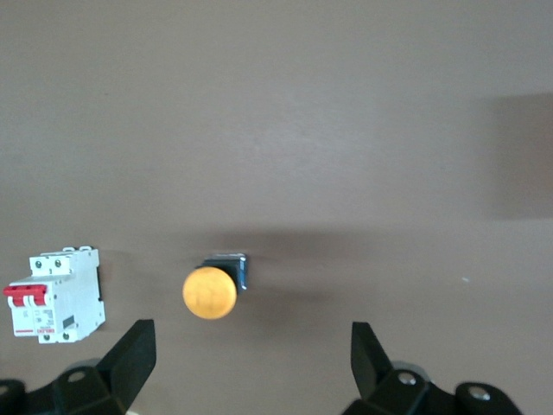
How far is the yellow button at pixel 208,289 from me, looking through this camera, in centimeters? Approximately 24.4 centimeters.
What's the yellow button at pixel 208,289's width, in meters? About 0.040 meters across.
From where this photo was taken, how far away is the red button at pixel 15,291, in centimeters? I'd say 26.0 centimeters.
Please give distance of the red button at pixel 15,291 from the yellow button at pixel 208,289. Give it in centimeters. It's about 15.6 centimeters.
